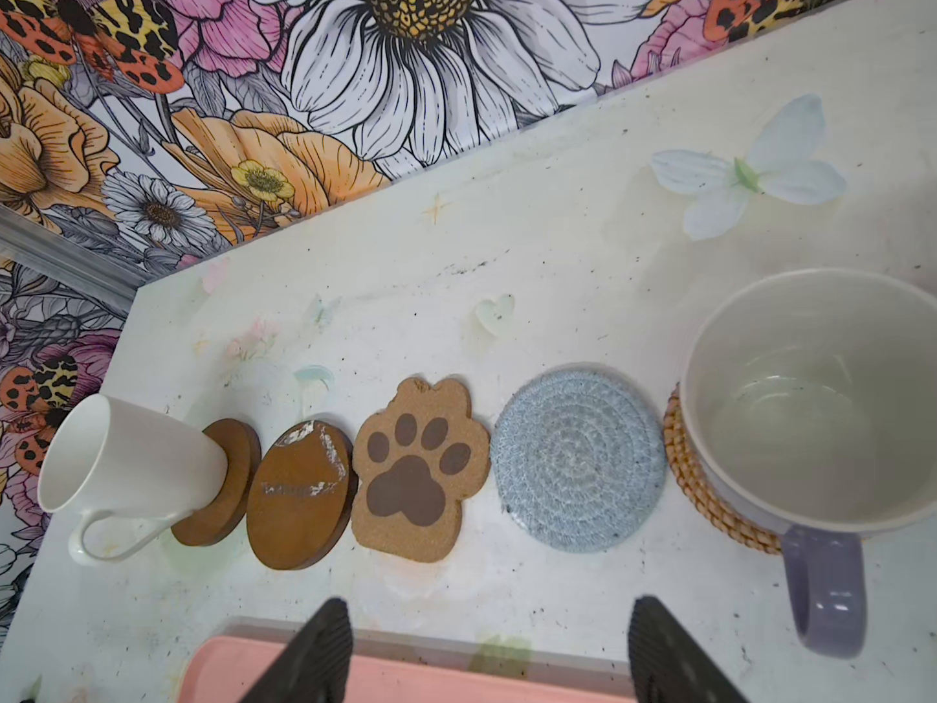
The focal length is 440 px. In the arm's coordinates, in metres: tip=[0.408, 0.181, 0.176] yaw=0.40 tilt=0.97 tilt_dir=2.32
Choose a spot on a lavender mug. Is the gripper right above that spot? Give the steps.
Lavender mug: pixel (840, 391)
Where the gripper would land: (632, 594)
Error right in the picture ≈ 0.110 m
Error up in the picture ≈ 0.084 m
Picture right, in the arm's axes = (cos(yaw), sin(yaw)) = (cos(0.40), sin(0.40)) = (0.921, 0.389)
Picture up, in the arm's axes = (-sin(yaw), cos(yaw)) = (-0.389, 0.921)
Move = error right · picture right + error up · picture up = 0.110 · (0.921, 0.389) + 0.084 · (-0.389, 0.921) = (0.069, 0.120) m
New position = tip + move = (0.408, 0.181) + (0.069, 0.120) = (0.477, 0.301) m
Length of the move = √(0.069² + 0.120²) = 0.138 m
Lined up (within 0.02 m)? 0.138 ≥ 0.02, so no
